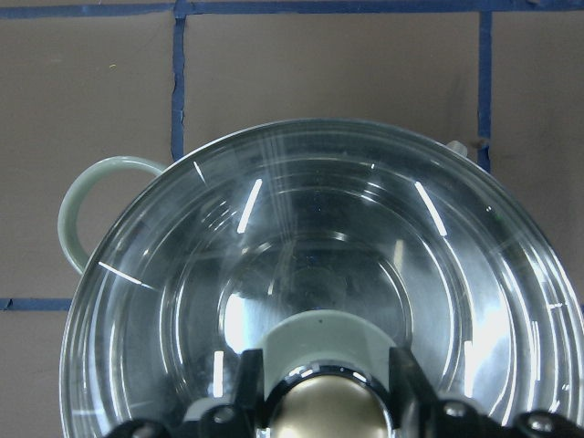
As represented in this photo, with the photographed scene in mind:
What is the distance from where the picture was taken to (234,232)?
0.830 ft

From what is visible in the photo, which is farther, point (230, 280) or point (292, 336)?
point (230, 280)

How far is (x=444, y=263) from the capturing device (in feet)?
0.813

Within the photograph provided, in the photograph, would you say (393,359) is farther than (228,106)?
No

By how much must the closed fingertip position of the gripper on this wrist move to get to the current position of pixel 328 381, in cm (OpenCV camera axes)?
(0.0, -0.4, -1.7)

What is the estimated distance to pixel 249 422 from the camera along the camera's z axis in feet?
0.366

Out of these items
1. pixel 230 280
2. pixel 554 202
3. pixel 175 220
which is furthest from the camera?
pixel 554 202

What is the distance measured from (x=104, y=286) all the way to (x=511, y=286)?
7.77 inches

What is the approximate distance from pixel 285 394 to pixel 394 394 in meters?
0.037

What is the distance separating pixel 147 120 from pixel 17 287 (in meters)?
0.171

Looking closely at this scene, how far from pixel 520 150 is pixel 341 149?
0.614ft

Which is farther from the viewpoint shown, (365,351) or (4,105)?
(4,105)

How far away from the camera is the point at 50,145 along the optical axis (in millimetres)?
339

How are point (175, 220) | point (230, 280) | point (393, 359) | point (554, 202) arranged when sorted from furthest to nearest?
1. point (554, 202)
2. point (230, 280)
3. point (175, 220)
4. point (393, 359)

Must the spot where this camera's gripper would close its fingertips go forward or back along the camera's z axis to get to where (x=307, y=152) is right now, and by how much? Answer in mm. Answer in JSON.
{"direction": "forward", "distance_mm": 57}

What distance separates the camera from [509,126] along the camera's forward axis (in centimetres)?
32.6

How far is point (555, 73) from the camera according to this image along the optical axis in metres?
0.324

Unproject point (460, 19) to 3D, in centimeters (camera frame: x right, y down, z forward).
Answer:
(12.7, -15.3, 32.7)

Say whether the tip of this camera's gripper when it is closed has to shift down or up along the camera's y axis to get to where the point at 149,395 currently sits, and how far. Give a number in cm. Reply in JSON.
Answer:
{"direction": "down", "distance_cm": 3.7}

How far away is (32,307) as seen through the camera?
0.339 meters

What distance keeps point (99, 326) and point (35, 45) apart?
26.1 centimetres

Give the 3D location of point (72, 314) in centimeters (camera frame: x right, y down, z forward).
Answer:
(-10.7, 4.7, 20.1)

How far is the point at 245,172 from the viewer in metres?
0.221

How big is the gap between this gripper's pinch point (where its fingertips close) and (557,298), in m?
0.110

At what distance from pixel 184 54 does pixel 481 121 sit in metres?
0.239

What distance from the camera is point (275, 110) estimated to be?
332 millimetres

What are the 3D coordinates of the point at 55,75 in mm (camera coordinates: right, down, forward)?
(-195, -114, 338)
